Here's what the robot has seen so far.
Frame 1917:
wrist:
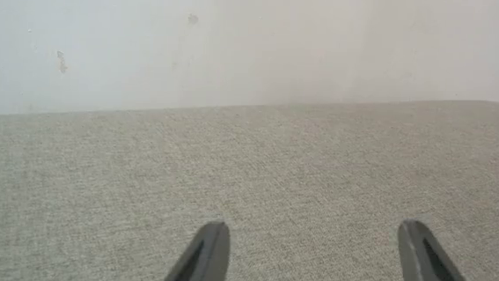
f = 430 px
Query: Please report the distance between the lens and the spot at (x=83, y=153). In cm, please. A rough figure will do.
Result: ~27 centimeters
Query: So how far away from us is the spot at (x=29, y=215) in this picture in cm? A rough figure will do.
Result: ~21 centimeters
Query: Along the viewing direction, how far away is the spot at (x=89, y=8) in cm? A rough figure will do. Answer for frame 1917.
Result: ~43 centimeters
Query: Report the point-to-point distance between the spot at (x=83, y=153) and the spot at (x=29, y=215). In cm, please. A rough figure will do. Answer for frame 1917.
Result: ~6 centimeters
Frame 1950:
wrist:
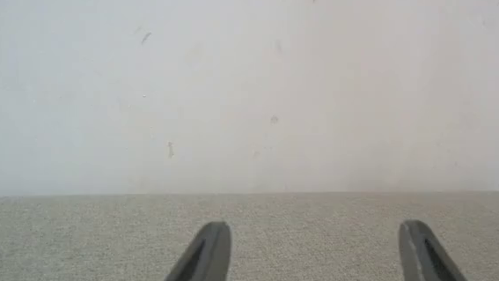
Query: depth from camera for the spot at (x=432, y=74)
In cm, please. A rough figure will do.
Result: ~57 centimeters
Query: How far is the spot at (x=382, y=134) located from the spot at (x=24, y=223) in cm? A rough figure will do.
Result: ~43 centimeters
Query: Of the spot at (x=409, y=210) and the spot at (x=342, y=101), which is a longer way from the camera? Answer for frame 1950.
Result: the spot at (x=342, y=101)
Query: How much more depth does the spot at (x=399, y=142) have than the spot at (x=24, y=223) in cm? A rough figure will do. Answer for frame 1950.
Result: ~26 centimeters
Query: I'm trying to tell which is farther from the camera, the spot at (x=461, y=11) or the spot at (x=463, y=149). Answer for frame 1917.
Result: the spot at (x=461, y=11)
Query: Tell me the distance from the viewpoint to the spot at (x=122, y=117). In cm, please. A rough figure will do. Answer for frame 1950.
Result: ~51 centimeters
